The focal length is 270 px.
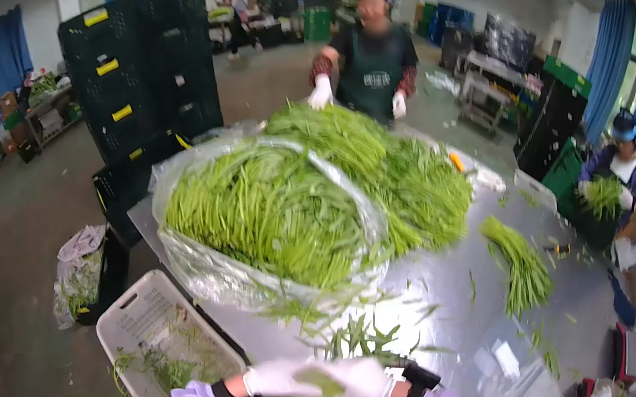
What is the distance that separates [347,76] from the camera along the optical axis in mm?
1397

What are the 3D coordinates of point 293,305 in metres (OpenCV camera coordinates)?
(-0.063, 0.278, 0.645)

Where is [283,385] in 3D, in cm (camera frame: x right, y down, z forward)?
(-5.0, 29.1, 33.6)

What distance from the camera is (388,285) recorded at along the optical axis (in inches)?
28.50

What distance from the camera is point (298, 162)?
0.735m

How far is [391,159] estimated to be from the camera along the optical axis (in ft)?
3.103

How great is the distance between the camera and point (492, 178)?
1.074m

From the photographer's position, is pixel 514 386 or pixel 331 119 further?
pixel 331 119

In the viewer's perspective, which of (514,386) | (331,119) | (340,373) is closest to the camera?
(340,373)

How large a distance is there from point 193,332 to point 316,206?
0.885m

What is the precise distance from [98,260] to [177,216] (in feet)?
3.929

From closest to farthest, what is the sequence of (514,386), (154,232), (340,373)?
(340,373) → (514,386) → (154,232)

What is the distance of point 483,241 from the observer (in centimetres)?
83.1

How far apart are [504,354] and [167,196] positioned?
1.106 meters

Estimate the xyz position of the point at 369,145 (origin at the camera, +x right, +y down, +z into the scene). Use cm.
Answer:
(18.7, -19.3, 94.0)

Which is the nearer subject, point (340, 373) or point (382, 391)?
point (382, 391)

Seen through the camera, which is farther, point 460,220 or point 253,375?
point 460,220

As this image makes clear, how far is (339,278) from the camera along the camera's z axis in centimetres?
70.9

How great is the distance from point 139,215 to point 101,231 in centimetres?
95.7

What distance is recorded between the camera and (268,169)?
2.196ft

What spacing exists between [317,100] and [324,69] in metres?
0.223

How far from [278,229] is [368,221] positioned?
0.925 feet

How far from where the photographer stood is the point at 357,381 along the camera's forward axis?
0.343 m
